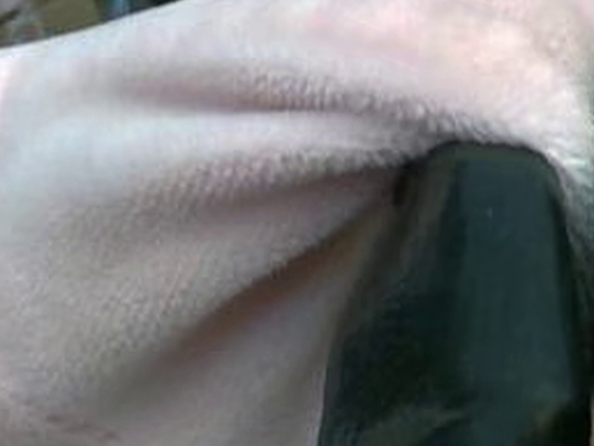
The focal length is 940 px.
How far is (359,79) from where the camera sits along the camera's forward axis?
0.08 meters

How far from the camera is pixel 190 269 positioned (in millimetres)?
89

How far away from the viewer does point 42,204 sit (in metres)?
0.10

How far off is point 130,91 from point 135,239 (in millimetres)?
16

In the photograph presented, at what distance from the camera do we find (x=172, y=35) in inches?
3.77

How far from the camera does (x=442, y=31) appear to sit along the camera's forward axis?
0.08 m

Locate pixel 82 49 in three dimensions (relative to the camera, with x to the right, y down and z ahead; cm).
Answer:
(-2.4, -2.0, 10.7)

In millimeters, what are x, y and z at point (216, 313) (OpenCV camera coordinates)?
(-7, 8, 91)

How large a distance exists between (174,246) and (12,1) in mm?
1138

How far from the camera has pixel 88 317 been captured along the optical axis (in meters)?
0.10

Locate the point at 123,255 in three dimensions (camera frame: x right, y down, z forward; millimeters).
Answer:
(-16, 3, 91)

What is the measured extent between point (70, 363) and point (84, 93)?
1.10 inches

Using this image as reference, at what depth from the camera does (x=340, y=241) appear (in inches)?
3.36

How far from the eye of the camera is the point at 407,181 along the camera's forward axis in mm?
76

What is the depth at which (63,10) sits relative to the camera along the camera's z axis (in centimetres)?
119.3
